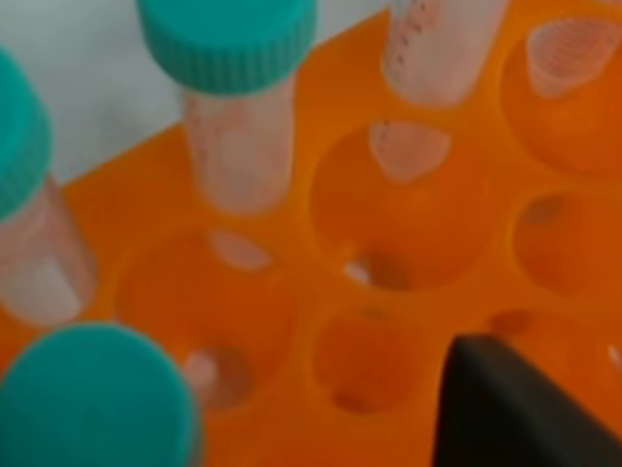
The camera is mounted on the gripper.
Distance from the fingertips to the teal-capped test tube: 2.2 cm.
